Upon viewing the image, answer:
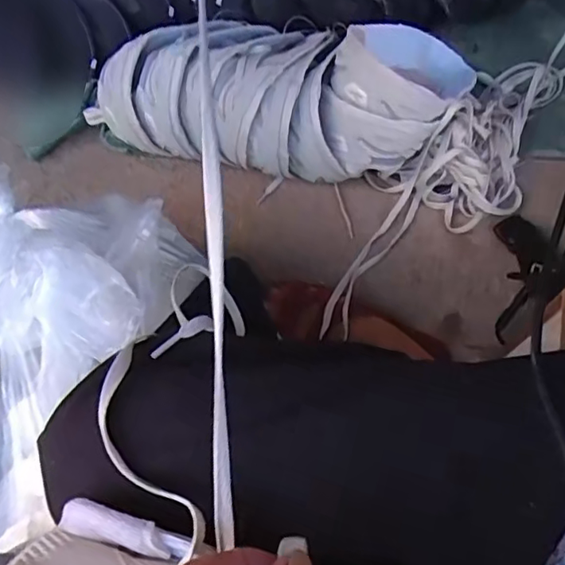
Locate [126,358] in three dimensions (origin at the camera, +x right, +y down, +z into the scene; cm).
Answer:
(-8.2, 4.0, 30.5)

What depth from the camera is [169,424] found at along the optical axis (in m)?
0.260

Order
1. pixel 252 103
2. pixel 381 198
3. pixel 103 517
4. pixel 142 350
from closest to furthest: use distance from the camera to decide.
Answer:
pixel 103 517 < pixel 142 350 < pixel 252 103 < pixel 381 198

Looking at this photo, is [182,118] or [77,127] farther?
[77,127]

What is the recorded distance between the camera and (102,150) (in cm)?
72.6

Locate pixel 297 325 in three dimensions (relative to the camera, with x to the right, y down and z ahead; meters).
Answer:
(0.015, 0.043, 0.576)

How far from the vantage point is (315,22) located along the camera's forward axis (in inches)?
27.47

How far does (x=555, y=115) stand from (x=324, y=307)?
37.7 cm

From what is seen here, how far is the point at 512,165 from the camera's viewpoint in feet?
2.189

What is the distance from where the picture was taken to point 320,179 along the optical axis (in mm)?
668

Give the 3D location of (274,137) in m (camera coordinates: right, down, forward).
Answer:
(-0.008, -0.156, 0.618)

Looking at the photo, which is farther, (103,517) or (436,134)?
(436,134)

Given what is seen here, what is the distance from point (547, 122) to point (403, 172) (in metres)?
0.193

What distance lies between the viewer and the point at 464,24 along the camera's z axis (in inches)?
28.48

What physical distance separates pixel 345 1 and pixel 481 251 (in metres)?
0.339

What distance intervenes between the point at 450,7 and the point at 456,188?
0.227 metres

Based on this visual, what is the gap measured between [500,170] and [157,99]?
395mm

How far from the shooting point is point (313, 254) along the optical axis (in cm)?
65.6

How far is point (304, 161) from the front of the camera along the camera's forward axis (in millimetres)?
642

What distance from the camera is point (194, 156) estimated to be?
0.671m

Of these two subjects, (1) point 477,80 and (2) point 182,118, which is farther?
(1) point 477,80

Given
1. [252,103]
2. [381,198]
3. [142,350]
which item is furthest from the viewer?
[381,198]

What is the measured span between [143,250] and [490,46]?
0.576 metres
